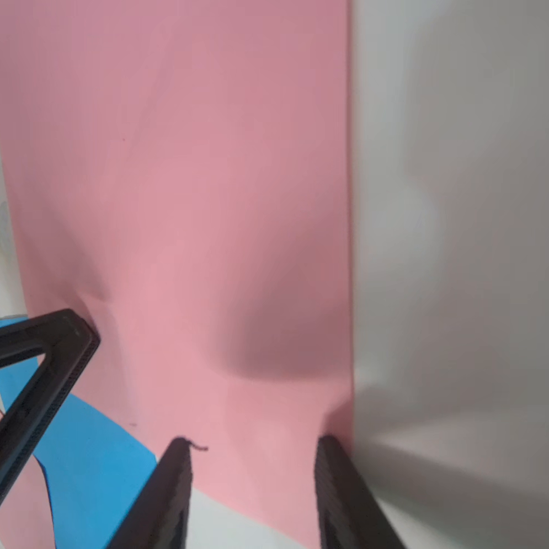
How long is a straight line from the fingertips to the pink sheet near <161, 10>?

0.113 meters

